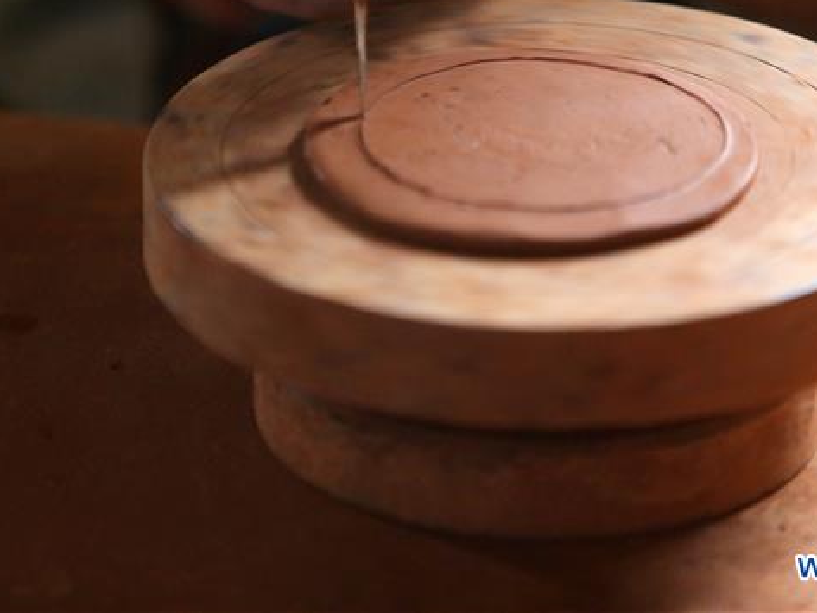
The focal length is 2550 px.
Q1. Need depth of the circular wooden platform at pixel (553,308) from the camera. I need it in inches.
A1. 22.2 in

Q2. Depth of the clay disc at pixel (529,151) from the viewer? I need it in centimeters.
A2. 61.9 cm

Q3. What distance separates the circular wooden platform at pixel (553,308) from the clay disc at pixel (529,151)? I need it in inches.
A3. 2.5 in

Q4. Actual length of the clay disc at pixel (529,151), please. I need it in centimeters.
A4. 11.0 cm

